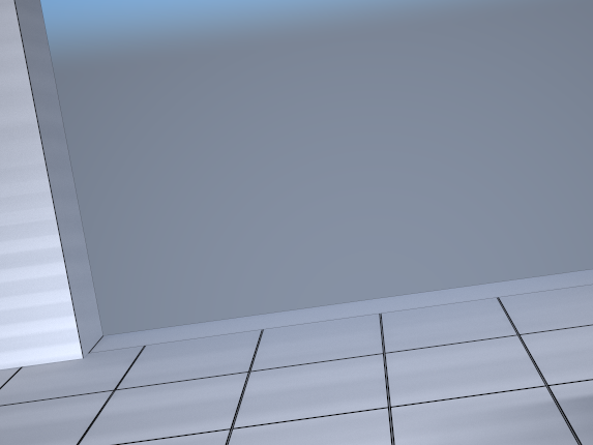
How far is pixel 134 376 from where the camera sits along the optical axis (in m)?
4.31

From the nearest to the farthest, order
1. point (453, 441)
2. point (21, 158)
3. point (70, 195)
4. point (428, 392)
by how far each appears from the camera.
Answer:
point (453, 441) < point (428, 392) < point (21, 158) < point (70, 195)

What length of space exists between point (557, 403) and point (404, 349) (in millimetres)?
939

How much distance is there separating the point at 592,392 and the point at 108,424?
1.90m

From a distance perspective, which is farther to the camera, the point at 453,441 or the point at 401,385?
the point at 401,385

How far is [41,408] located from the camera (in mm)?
4094

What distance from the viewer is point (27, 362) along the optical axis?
4.73 metres

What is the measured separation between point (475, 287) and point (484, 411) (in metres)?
1.61

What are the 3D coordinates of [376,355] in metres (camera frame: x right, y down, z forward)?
(0.36, 0.59, 4.05)

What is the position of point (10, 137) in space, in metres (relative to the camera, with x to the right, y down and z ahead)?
(-1.37, -0.41, 4.51)

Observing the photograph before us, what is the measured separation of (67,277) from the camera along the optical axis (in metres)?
4.63

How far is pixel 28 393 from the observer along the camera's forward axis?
431 cm

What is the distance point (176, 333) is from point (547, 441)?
2.40 m

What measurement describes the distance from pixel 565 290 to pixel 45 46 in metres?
2.91

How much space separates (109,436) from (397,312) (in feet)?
5.29

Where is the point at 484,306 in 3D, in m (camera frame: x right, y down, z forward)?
(0.93, 0.42, 4.48)

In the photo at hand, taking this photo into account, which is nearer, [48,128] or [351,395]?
[351,395]

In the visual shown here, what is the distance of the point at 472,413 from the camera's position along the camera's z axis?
3.29 metres

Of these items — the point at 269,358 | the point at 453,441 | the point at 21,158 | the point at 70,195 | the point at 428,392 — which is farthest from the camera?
the point at 70,195

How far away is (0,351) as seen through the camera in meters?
4.73

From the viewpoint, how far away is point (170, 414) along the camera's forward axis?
377 centimetres

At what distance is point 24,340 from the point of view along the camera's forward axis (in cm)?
471

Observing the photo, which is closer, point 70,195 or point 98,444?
point 98,444
